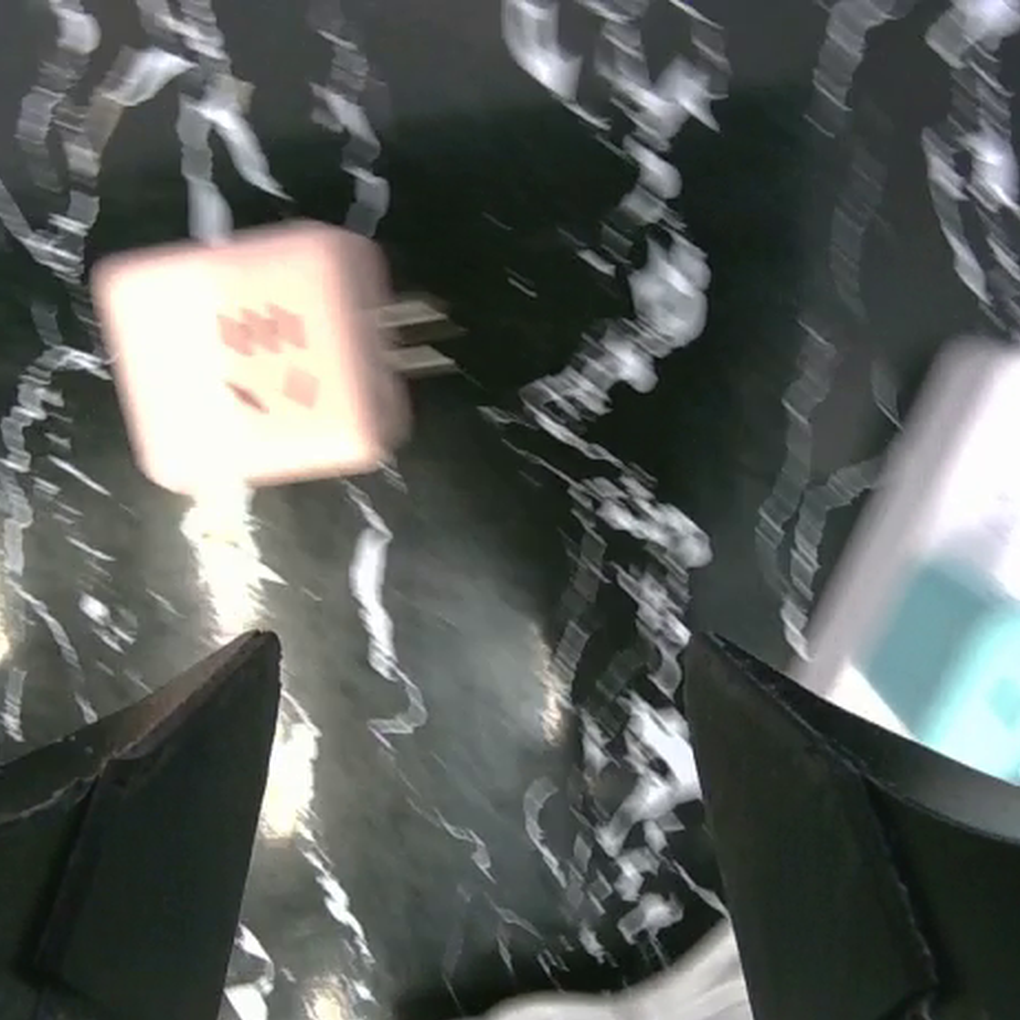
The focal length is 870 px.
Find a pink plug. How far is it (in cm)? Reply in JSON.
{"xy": [252, 374], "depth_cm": 20.0}
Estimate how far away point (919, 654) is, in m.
0.219
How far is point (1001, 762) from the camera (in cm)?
20.1
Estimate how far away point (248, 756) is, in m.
0.132
